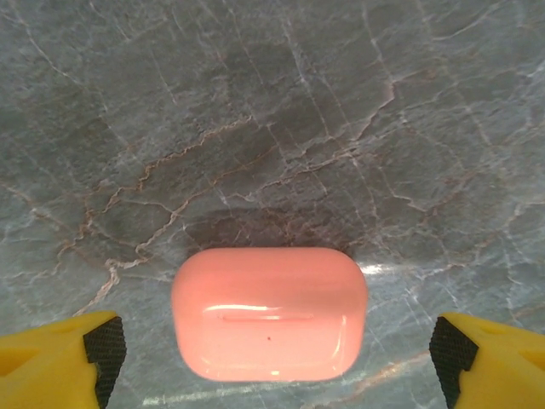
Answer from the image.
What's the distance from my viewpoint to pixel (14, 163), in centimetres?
10 centimetres.
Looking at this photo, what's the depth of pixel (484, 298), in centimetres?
12 centimetres.
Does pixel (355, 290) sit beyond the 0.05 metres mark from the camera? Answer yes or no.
Yes.
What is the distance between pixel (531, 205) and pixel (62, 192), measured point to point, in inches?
6 inches.
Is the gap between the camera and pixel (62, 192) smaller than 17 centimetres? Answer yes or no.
Yes.
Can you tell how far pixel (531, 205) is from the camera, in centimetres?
11 centimetres.
